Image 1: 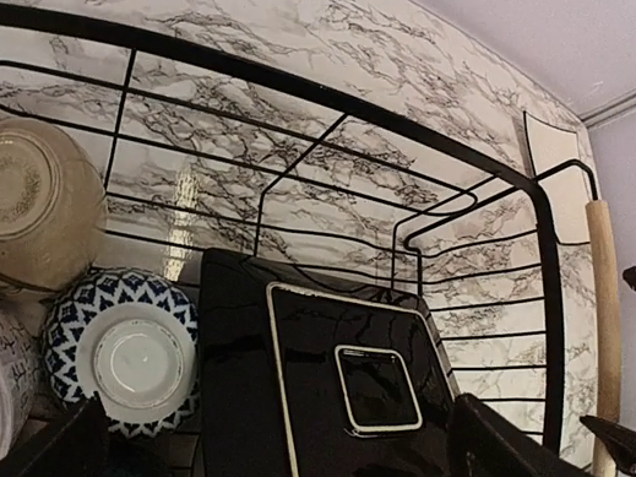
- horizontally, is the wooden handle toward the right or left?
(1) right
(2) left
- (1) right
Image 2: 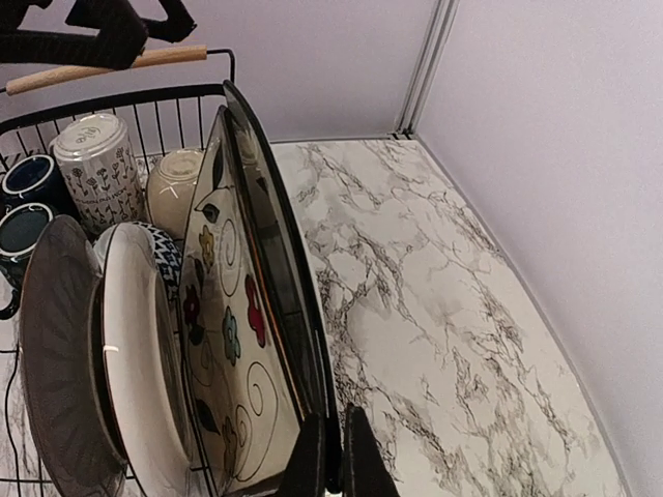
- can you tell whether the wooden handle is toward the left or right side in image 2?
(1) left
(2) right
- (1) left
